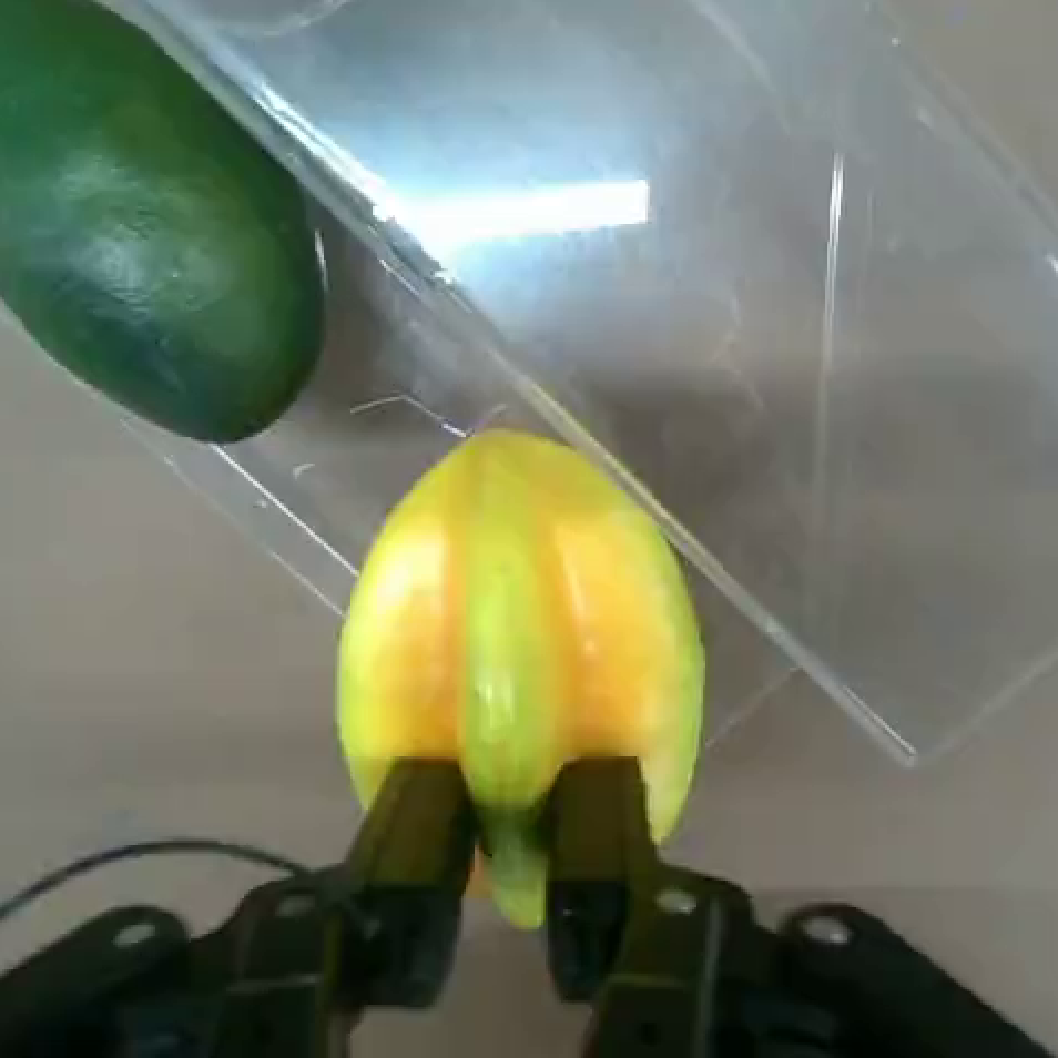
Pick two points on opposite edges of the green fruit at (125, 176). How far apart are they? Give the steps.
True span: about 5.1 cm
Edges: (4, 298), (206, 96)
Span in the image = sqrt((206 - 4)^2 + (298 - 96)^2) = 286 px
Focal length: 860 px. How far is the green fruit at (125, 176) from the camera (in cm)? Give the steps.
Distance = focal length * true span / span in the image = 860 * 5.1 / 286 = 15.3 cm
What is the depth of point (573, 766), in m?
0.147
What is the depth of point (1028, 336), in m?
0.225
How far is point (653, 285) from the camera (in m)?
0.224
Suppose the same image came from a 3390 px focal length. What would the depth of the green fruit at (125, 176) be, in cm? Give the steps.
Distance = focal length * true span / span in the image = 3390 * 5.1 / 286 = 60.5 cm
